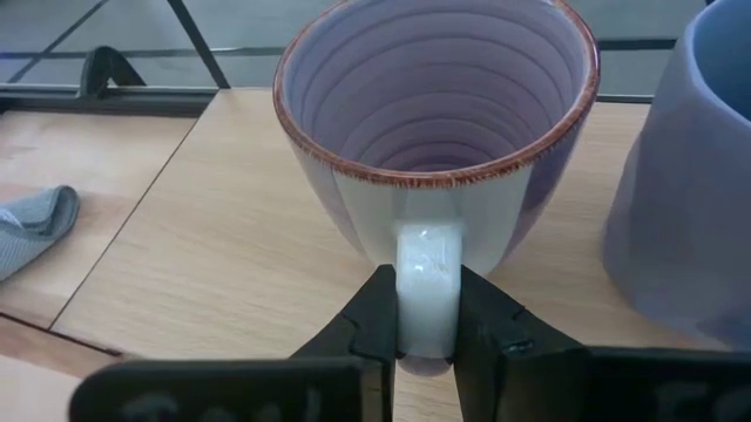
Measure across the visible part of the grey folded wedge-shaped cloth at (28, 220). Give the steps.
Actual size: about 4.5 cm
Opposite edges: (14, 199), (47, 249)
Apparent size = sqrt((47 - 14)^2 + (249 - 199)^2) = 60 px
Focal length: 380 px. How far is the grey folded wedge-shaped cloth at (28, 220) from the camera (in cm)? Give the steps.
Depth = focal length * actual size / apparent size = 380 * 4.5 / 60 = 28.5 cm
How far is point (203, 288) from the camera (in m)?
0.198
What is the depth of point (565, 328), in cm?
15.8
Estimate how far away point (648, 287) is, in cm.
13.4
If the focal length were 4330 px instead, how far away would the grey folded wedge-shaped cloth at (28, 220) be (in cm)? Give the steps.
Depth = focal length * actual size / apparent size = 4330 * 4.5 / 60 = 324.8 cm
